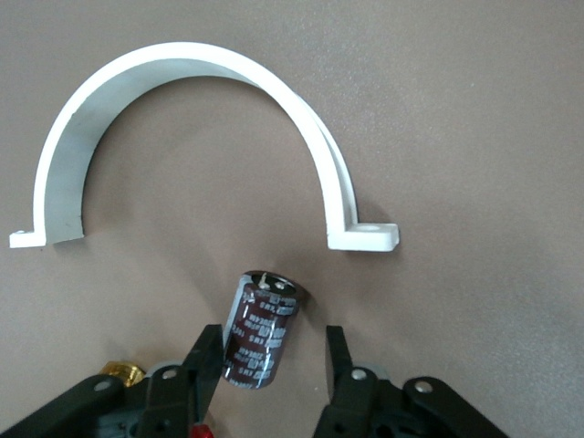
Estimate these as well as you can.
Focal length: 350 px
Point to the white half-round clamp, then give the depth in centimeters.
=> x=182, y=68, 16.5 cm
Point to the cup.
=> This photo doesn't show any cup.
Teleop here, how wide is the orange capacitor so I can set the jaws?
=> I'd need a view that shows the orange capacitor, and this one doesn't.
